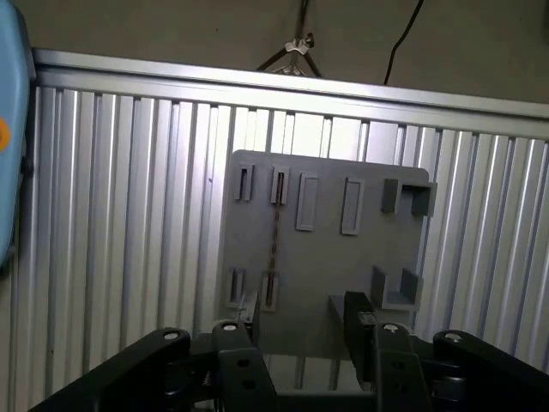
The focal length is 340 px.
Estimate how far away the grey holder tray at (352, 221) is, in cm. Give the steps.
True size ≈ 21.4 cm
Opposite edges: (314, 356), (333, 159)
Size in pixels = √((333 − 314)² + (356 − 159)²) = 198 px
Distance = focal length × true size ÷ size in pixels = 340 × 21.4 ÷ 198 = 36.7 cm
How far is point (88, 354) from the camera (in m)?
0.372
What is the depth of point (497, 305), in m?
0.373
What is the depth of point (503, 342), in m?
0.377
